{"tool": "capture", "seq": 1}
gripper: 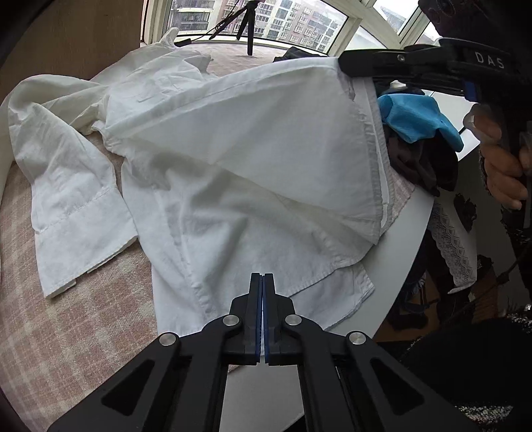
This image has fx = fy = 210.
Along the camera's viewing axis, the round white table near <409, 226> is 0.266 m out.
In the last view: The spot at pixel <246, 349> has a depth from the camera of 0.063 m.
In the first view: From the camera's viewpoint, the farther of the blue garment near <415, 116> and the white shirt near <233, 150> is the blue garment.
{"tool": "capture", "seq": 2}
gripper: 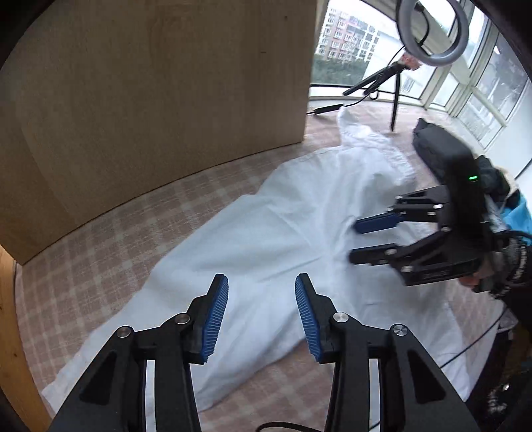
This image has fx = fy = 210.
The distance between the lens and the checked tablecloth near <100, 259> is 0.195 m.
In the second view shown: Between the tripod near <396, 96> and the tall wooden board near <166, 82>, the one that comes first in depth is the tall wooden board.
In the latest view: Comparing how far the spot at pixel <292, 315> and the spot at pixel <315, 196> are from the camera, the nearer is the spot at pixel <292, 315>.
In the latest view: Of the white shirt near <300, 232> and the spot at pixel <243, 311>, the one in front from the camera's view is the spot at pixel <243, 311>.
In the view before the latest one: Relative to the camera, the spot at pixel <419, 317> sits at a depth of 0.707 m.
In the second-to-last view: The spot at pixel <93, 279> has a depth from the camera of 0.113 m.
